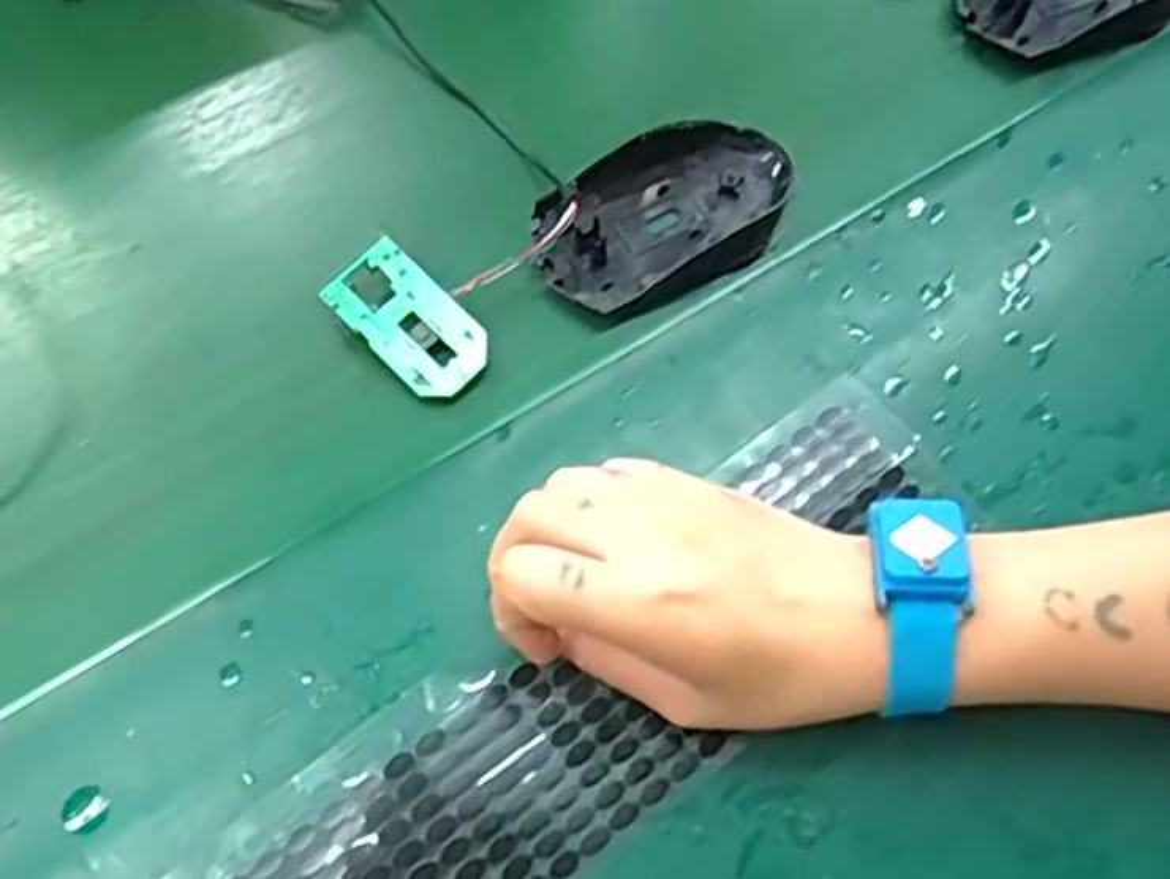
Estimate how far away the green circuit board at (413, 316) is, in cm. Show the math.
Edge pixels: (352, 262), (471, 381)
True span ≈ 6.7 cm
Apparent span = √((471 - 352)² + (381 - 262)²) = 168 px
Focal length ≈ 1000 px
Depth = focal length × true span / apparent span = 1000 × 6.7 / 168 = 39.9 cm
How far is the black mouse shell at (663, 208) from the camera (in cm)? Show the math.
Edge pixels: (536, 269), (789, 154)
True span ≈ 11.4 cm
Apparent span = √((789 - 536)² + (269 - 154)²) = 278 px
Depth = focal length × true span / apparent span = 1000 × 11.4 / 278 = 41.0 cm
